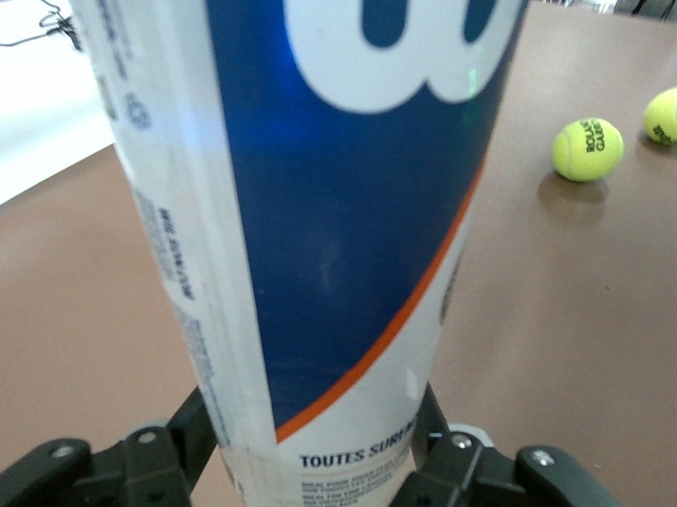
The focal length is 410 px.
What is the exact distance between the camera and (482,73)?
5.2 cm

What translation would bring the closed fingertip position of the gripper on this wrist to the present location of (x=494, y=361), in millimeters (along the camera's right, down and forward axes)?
(125, 16, 143)

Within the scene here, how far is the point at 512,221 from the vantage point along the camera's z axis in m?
0.417

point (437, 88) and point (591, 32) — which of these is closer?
point (437, 88)

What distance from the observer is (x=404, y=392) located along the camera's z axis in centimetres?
9.5

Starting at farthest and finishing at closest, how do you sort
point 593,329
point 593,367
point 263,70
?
point 593,329, point 593,367, point 263,70

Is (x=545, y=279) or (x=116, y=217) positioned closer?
(x=545, y=279)

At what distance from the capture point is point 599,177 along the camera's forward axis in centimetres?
47.1

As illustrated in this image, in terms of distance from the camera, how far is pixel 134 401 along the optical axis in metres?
0.278

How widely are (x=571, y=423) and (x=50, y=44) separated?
2.969 ft

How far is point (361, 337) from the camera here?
0.073 meters

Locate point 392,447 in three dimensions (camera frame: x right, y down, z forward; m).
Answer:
(0.014, 0.052, 0.112)

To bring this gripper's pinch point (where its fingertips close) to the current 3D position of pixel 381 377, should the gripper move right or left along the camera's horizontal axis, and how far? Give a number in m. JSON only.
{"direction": "right", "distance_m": 0.018}

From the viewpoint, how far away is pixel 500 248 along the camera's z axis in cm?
38.9

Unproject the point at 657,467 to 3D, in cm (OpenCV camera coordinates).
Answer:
(20.0, 13.3, 25.9)

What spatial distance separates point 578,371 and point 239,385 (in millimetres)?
300

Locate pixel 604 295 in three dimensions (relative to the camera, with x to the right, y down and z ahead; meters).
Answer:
(0.228, 0.032, 0.353)

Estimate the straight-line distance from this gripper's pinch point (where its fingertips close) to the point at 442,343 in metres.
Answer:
0.177

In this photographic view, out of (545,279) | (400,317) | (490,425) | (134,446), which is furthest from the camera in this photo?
(545,279)

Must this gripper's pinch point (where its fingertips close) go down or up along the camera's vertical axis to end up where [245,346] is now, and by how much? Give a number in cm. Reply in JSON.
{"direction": "up", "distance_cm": 4.6}

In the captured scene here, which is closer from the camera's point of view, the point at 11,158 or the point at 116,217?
the point at 116,217

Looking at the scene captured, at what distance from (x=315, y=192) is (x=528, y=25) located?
0.970 m

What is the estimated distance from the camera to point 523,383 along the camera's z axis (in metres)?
0.295

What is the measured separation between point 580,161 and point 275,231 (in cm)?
47.1

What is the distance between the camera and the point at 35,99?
561 mm

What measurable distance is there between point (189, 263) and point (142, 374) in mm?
268

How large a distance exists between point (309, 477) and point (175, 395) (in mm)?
209
